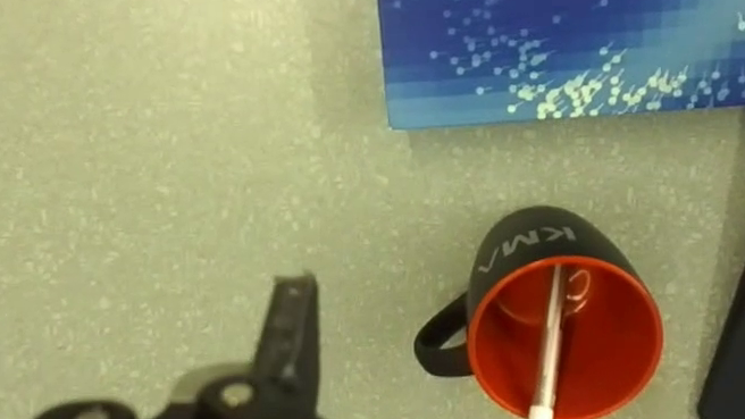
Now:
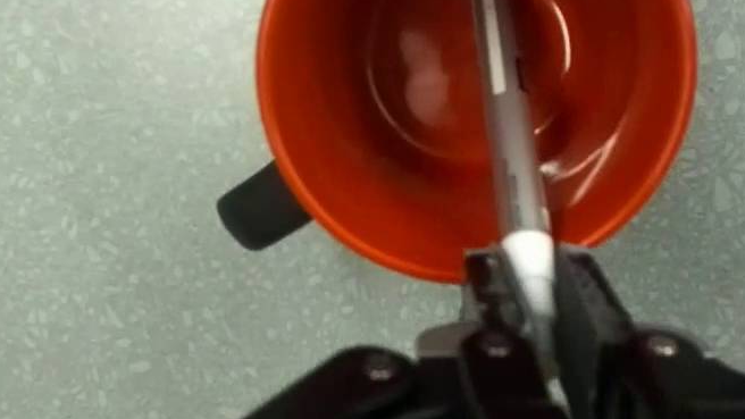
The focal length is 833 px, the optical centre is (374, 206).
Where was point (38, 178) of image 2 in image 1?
[279, 277]
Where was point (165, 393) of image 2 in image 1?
[323, 400]
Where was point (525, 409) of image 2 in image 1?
on the gripper
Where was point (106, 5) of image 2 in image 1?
[346, 198]
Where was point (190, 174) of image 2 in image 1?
[370, 292]
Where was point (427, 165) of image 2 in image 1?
[509, 324]
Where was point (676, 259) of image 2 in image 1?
hidden
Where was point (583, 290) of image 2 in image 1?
on the gripper
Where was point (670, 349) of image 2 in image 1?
on the gripper
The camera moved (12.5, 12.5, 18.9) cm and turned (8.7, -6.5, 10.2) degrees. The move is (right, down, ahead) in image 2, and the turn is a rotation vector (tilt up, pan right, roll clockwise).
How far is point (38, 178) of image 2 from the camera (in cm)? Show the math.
Same point in image 1: (279, 277)
Lens distortion: small
Without the rotation = (279, 277) rotated by (-8.7, 6.5, -10.2) degrees = (398, 414)
Disparity in x = 398 - 38 = 360 px
Pixels from centre = 398 - 374 = 24 px
Depth = (focal length * move right - pixels from centre * move ahead) / disparity = (833 * 12.5 - 24 * 18.9) / 360 = (10412.5 - 453.6) / 360 = 9958.9 / 360 = 27.7 cm
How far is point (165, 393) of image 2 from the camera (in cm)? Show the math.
Same point in image 1: (323, 400)
Lens distortion: small
Without the rotation = (323, 400) rotated by (-8.7, 6.5, -10.2) degrees = (466, 537)
Disparity in x = 466 - 165 = 301 px
Pixels from centre = 466 - 374 = 92 px
Depth = (focal length * move right - pixels from centre * move ahead) / disparity = (833 * 12.5 - 92 * 18.9) / 301 = (10412.5 - 1738.8) / 301 = 8673.7 / 301 = 28.8 cm
